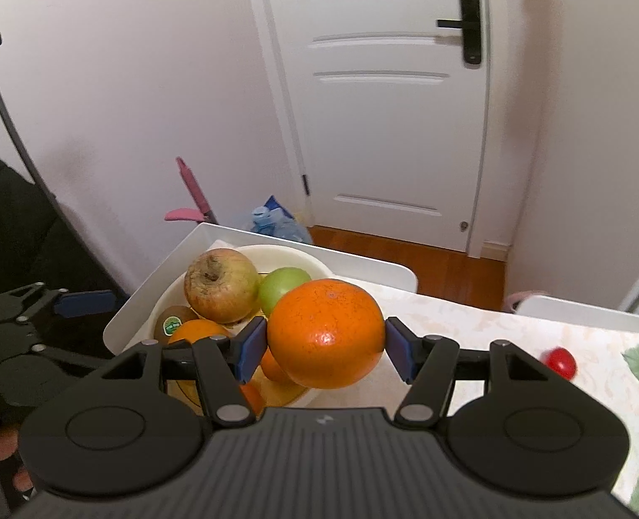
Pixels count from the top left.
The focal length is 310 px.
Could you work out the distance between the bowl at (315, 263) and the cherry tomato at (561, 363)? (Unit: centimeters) 24.6 centimeters
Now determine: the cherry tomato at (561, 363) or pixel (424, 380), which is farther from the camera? The cherry tomato at (561, 363)
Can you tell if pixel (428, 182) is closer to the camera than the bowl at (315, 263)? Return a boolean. False
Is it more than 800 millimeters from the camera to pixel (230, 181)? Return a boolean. True
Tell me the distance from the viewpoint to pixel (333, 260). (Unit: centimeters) 30.9 centimeters
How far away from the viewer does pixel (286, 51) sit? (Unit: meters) 0.968 meters
